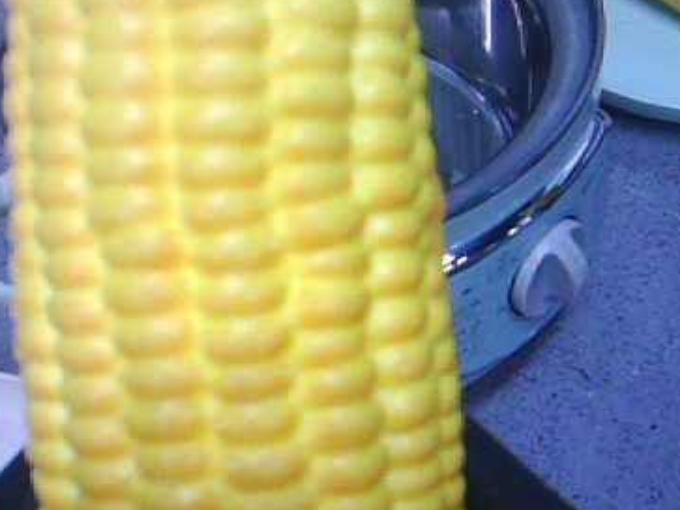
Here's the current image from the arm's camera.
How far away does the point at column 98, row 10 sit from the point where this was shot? 0.085 m from the camera.
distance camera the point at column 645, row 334 About 0.424 m.
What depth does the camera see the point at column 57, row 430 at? I'd say 0.090 m.
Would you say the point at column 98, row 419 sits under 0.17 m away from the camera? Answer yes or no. yes
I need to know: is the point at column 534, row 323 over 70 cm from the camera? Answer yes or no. no
